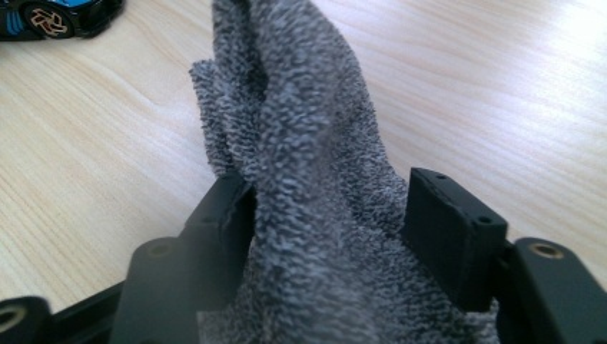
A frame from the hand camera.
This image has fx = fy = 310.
Which one is deeper in the image, the grey terry cloth @ (x=315, y=178) or the spot at pixel (x=557, y=214)?
A. the grey terry cloth @ (x=315, y=178) B. the spot at pixel (x=557, y=214)
-> B
Tell me how far into the scene the spot at pixel (x=455, y=257) sits, measured from the camera.
A. 8 inches B. 4 inches C. 6 inches D. 3 inches
-> D
Let me know the depth of the spot at pixel (x=382, y=20).
A. 17 inches B. 2 inches C. 8 inches D. 4 inches
-> C
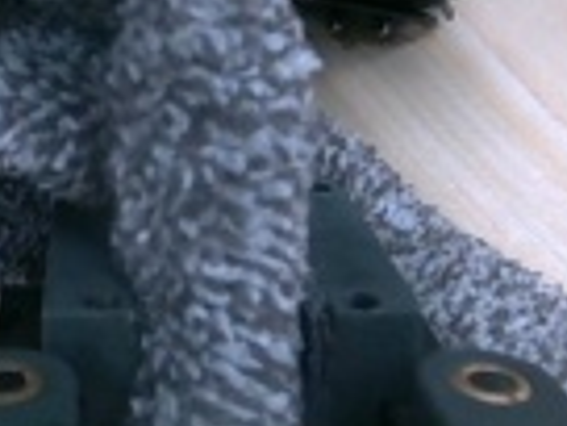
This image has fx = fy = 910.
Which one is deeper in the image, the spot at pixel (x=22, y=190) or the spot at pixel (x=489, y=411)?
A. the spot at pixel (x=489, y=411) B. the spot at pixel (x=22, y=190)
-> B
Tell me how far into the scene the spot at pixel (x=93, y=382) sits, measured from the camera. [inches] A rough figure will do.
-> 3 inches
Let me know the depth of the spot at pixel (x=452, y=169).
A. 6 inches B. 3 inches
-> A
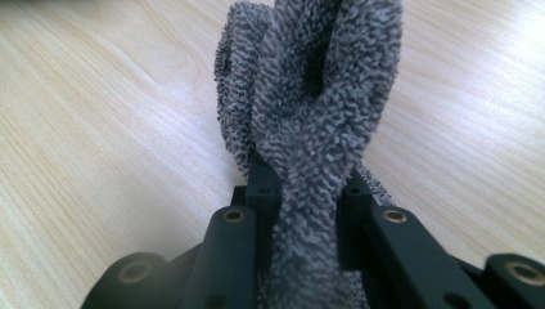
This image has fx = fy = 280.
Which one is deeper in the image, the spot at pixel (x=215, y=155) or the spot at pixel (x=126, y=72)?
A. the spot at pixel (x=215, y=155) B. the spot at pixel (x=126, y=72)
-> B
Tell me how far into the scene the spot at pixel (x=418, y=209) sits, measured from the camera.
A. 8 inches B. 5 inches C. 12 inches
-> B
Let me know the depth of the spot at pixel (x=22, y=124).
A. 25 inches B. 53 inches C. 6 inches D. 12 inches
-> C
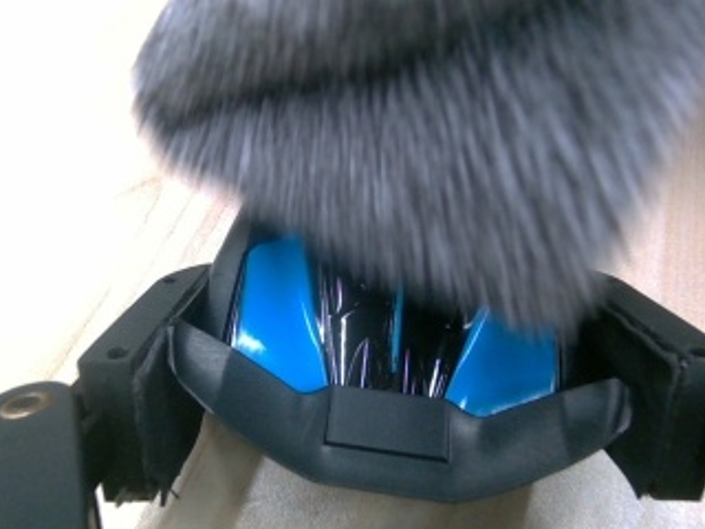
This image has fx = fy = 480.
Tell me how far into the scene the car @ (x=283, y=320) sits, measured from the camera.
A. 5 inches B. 10 inches C. 3 inches D. 18 inches
-> C
Let me know the depth of the spot at pixel (x=64, y=157).
A. 5 inches B. 8 inches
-> A
